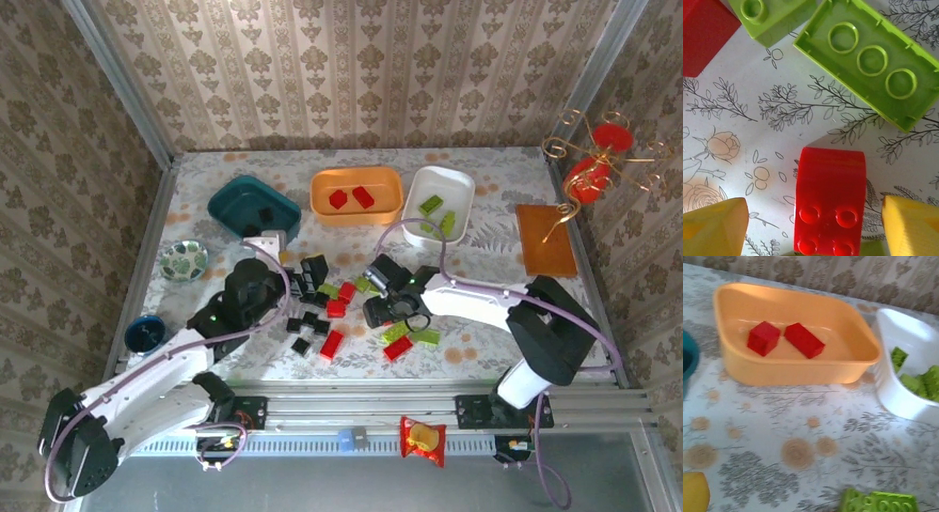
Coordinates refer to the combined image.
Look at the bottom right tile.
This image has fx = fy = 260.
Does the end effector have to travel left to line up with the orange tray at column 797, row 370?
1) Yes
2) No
1
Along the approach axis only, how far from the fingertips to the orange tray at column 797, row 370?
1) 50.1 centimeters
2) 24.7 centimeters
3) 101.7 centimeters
2
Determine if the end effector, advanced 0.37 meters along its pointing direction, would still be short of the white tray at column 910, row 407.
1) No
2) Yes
1
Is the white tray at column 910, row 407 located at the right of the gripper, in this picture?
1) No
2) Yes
2
